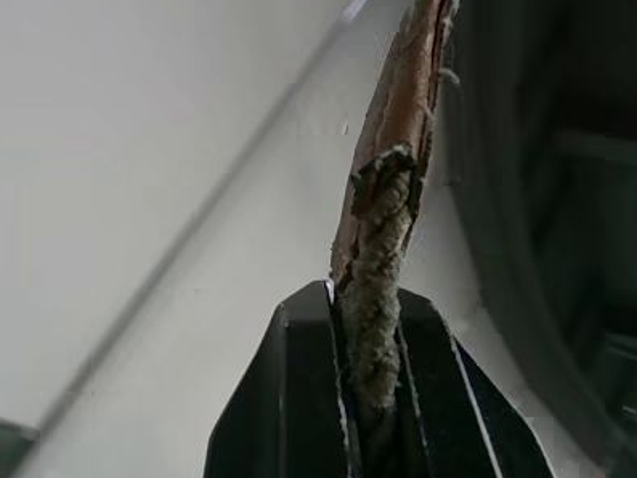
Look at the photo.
- Estimate the camera's range to the spot at pixel (446, 7).
- about 8.2cm
- What depth does the camera see the spot at pixel (389, 321) at?
- about 7.0cm
- From where this photo was taken, how far away is the spot at pixel (406, 166)?
- about 6.9cm
- Say how far the spot at pixel (294, 336) is from the spot at pixel (379, 220).
- about 1.6cm
- Quick one: depth of the spot at pixel (451, 374)?
- about 6.6cm
